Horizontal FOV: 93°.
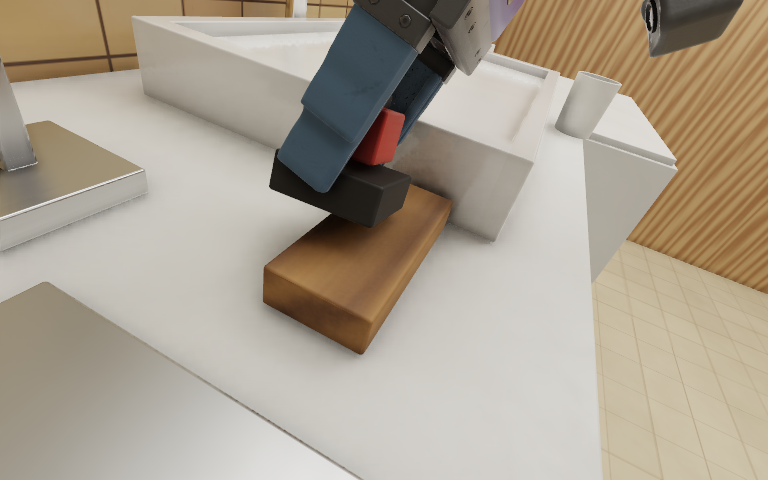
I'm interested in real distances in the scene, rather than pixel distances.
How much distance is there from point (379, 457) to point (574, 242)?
0.827 feet

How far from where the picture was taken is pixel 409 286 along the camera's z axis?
0.225 m

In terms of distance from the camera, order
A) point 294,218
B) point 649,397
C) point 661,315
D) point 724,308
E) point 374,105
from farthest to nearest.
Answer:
point 724,308 > point 661,315 > point 649,397 > point 294,218 > point 374,105

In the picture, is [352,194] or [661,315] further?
[661,315]

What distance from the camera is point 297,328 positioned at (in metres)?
0.182

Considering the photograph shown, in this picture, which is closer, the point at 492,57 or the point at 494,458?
the point at 494,458

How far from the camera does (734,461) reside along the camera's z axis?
1221 mm

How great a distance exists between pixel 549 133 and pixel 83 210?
23.38 inches

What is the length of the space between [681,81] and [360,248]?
8.005ft

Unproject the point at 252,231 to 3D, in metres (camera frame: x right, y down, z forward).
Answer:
(-0.084, -0.005, 0.235)

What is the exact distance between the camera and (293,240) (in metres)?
0.236

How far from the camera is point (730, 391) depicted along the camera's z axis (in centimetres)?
147.7

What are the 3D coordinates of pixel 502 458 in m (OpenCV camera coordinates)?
(0.049, 0.091, 0.152)

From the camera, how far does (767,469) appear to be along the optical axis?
1.223 meters

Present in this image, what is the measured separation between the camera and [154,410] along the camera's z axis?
0.128m

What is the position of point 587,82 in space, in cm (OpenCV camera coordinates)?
(30.7, -23.7, 55.2)

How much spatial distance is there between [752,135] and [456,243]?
249.9 cm

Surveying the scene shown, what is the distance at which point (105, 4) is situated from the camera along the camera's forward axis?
36.8 centimetres

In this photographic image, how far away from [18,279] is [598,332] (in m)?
1.839

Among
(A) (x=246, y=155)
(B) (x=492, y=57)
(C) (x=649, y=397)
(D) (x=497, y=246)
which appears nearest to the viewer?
(D) (x=497, y=246)

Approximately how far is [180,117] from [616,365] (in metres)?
1.692

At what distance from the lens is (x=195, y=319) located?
6.85 inches

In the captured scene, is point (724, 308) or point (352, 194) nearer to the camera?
point (352, 194)
